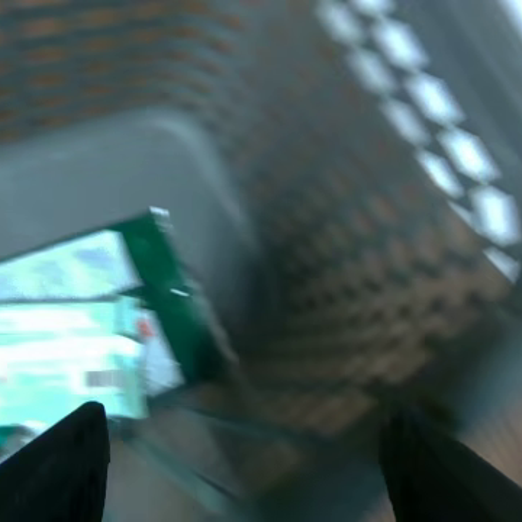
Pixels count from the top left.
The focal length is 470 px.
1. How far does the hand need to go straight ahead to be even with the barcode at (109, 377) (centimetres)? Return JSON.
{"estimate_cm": 18.0}
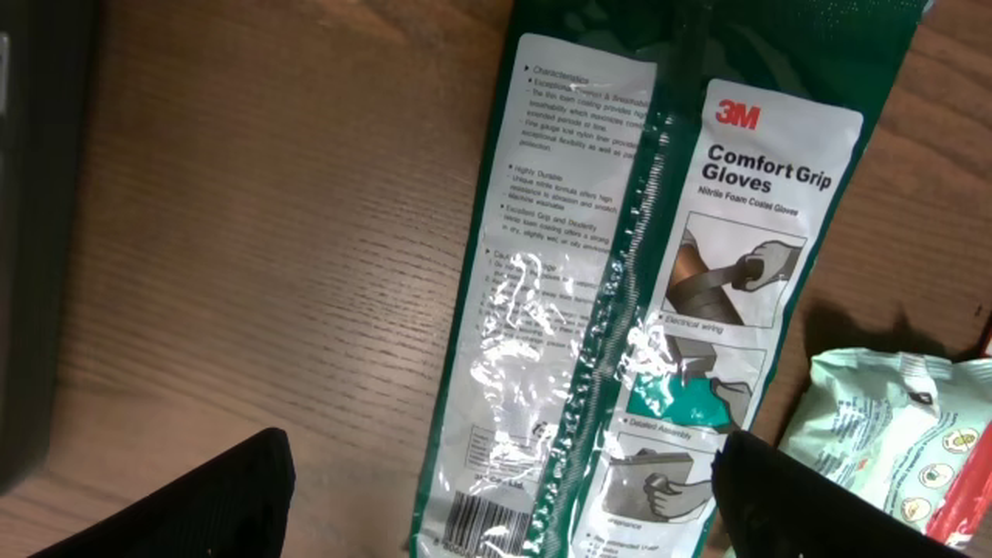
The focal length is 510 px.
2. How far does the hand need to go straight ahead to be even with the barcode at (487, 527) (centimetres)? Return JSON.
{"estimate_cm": 8.5}
